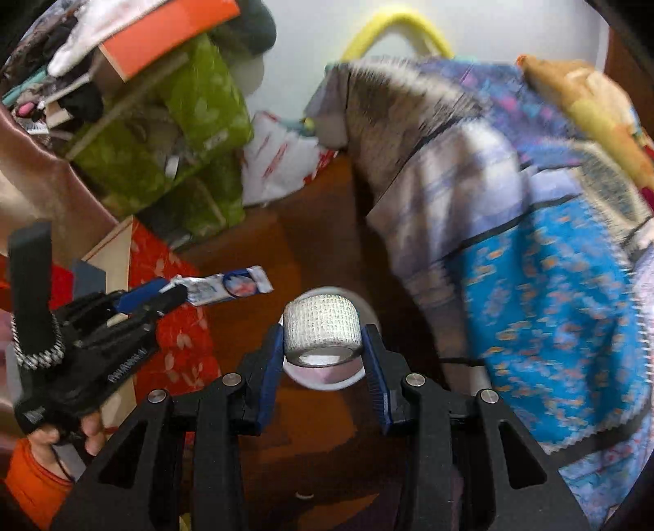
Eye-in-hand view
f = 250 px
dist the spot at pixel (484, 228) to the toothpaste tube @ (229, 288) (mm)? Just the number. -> 239
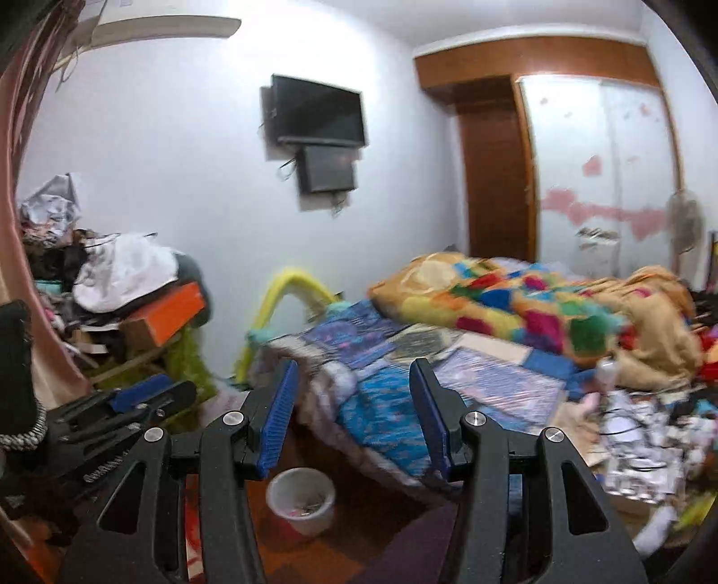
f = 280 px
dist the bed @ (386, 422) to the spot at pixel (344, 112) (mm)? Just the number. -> 1754
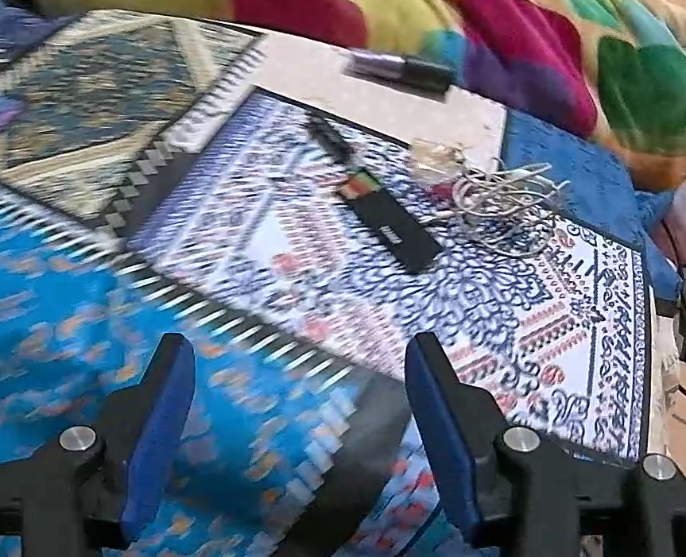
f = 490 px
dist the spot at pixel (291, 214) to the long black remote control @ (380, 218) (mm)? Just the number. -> 54
